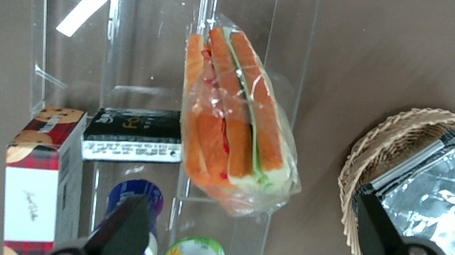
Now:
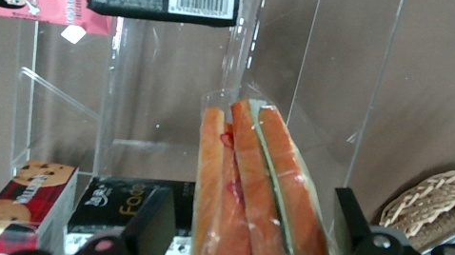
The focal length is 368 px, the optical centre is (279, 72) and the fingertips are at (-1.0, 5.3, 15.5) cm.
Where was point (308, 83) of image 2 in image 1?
[276, 46]
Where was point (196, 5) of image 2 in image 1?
out of view
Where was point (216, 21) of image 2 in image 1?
out of view
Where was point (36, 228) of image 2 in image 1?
[58, 148]
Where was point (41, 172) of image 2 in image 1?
[57, 114]
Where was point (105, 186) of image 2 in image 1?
[110, 111]
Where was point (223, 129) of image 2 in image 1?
[203, 48]
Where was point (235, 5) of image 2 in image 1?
out of view
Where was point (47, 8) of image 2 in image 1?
out of view
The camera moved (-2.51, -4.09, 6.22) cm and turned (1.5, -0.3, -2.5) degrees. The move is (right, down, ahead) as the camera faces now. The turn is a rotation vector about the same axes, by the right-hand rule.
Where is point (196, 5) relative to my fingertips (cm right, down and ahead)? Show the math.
Match in image 1: out of view, so can't triangulate
Depth by eye ≈ 18.4 cm
Right of the camera = (x - centre x) · depth / focal length = (196 - 279) · 18.4 / 368 = -4.1 cm
Down from the camera = (y - centre y) · depth / focal length = (5 - 72) · 18.4 / 368 = -3.4 cm
From the fingertips = (right, down, depth) - fingertips = (-4.1, -3.4, 18.4) - (-1.0, 5.3, 15.5) = (-3.1, -8.7, 2.9) cm
Between the fingers? no
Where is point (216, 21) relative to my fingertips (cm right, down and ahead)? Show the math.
Match in image 1: out of view, so can't triangulate
Depth by eye ≈ 18.9 cm
Right of the camera = (x - centre x) · depth / focal length = (216 - 279) · 18.9 / 368 = -3.2 cm
Down from the camera = (y - centre y) · depth / focal length = (21 - 72) · 18.9 / 368 = -2.6 cm
From the fingertips = (right, down, depth) - fingertips = (-3.2, -2.6, 18.9) - (-1.0, 5.3, 15.5) = (-2.2, -7.9, 3.4) cm
Between the fingers? no
